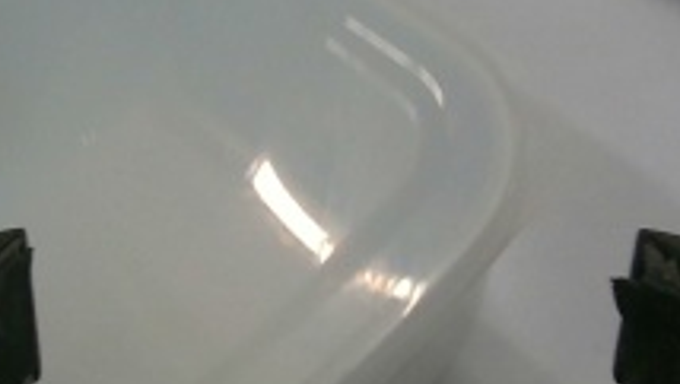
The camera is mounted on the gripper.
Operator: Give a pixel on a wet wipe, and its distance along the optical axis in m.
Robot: not found
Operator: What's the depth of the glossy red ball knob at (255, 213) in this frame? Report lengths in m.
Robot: no glossy red ball knob in view
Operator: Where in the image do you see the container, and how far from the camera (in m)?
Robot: (150, 204), 0.188 meters
